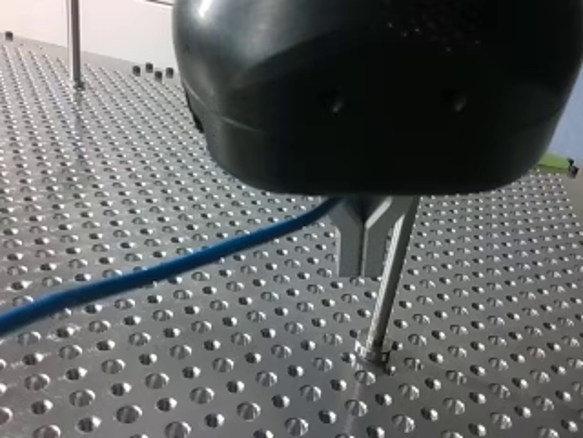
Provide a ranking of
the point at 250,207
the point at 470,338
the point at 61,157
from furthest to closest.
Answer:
the point at 61,157
the point at 250,207
the point at 470,338

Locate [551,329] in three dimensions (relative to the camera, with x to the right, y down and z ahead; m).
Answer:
(0.145, 0.062, 0.302)

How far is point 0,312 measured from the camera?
0.829ft

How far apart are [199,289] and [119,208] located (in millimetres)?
103

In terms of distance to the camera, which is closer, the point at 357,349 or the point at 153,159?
the point at 357,349

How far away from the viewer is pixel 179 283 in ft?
0.96

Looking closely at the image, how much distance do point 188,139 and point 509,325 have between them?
12.75 inches

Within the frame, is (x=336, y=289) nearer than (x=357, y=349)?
No

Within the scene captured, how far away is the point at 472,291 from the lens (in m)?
0.33

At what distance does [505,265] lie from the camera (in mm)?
366

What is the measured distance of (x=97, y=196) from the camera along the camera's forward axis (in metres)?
0.38

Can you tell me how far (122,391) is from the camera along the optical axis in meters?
0.22

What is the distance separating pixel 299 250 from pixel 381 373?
0.12 meters

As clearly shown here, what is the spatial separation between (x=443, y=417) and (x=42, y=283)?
19.9 centimetres

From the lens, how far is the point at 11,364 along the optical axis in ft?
0.74

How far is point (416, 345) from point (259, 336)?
78 millimetres

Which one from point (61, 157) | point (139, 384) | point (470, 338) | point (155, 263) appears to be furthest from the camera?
point (61, 157)

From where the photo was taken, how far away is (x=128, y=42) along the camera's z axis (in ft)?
4.08

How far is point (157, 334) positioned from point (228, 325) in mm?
36

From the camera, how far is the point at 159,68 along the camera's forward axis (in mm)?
745

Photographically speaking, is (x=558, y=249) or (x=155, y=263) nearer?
(x=155, y=263)

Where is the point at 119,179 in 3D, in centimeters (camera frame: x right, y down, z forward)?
(-12.2, -2.8, 40.3)

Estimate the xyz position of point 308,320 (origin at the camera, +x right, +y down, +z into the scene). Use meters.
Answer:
(0.009, 0.051, 0.278)
